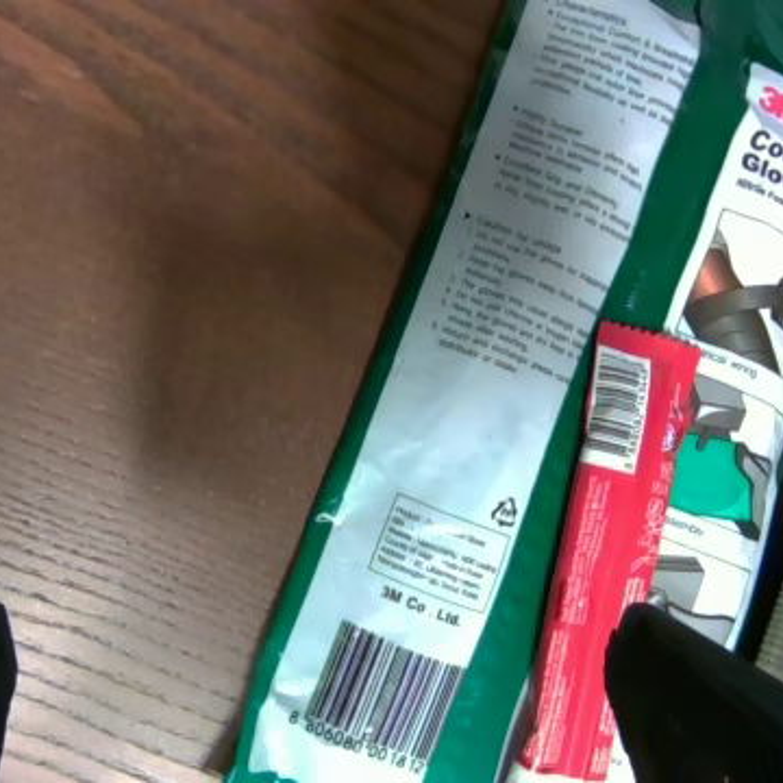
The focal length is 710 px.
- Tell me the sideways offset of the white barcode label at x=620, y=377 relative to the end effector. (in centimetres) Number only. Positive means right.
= 8.7
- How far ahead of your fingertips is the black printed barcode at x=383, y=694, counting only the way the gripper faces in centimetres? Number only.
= 6.5
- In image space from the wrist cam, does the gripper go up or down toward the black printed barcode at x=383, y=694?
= down
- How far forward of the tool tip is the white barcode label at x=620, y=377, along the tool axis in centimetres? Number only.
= 10.6
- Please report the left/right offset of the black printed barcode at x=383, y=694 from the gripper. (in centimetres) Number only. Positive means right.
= 2.2
